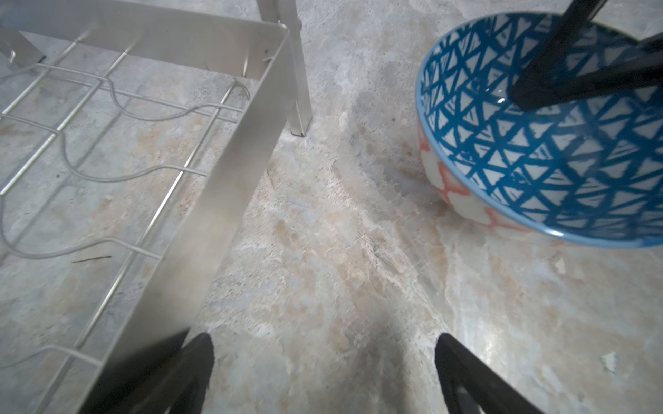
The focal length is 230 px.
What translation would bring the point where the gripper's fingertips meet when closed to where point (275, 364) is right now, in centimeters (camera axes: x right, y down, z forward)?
(-2.5, 2.1, 2.3)

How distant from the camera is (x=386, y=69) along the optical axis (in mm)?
190

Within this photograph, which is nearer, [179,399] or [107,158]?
[179,399]

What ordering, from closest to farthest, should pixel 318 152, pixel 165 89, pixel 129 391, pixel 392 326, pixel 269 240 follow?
1. pixel 129 391
2. pixel 392 326
3. pixel 269 240
4. pixel 318 152
5. pixel 165 89

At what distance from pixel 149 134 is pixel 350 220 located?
164 millimetres

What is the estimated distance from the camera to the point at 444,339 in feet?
0.29

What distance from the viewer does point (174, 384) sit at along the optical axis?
69 millimetres

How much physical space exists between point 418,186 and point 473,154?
36 millimetres

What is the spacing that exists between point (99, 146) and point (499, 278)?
281mm

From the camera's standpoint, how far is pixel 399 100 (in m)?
0.18

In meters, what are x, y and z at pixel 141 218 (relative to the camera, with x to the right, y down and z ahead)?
(-0.120, 0.004, 0.150)

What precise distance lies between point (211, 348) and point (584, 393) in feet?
0.55

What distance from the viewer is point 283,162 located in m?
0.16

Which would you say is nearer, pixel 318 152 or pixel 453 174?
pixel 453 174

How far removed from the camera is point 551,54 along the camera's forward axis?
4.50 inches

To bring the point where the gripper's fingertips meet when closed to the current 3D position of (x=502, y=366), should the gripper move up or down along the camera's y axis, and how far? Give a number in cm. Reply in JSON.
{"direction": "down", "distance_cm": 1.9}

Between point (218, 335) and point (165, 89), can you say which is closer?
point (218, 335)

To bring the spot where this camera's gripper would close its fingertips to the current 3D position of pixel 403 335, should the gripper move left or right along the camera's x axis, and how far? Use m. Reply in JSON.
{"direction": "right", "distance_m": 0.040}

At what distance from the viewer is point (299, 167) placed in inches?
6.26

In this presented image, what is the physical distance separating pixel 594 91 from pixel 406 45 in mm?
133

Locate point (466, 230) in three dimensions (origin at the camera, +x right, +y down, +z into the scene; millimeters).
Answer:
(83, 10, 137)

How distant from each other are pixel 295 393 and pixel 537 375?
11.6cm

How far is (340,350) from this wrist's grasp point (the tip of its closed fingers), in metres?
0.03

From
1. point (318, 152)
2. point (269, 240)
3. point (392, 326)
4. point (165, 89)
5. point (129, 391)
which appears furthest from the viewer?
point (165, 89)

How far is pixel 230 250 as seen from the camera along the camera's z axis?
0.14 meters

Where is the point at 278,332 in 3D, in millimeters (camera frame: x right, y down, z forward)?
(-25, 59, 122)

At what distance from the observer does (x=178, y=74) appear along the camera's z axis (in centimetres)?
19.9
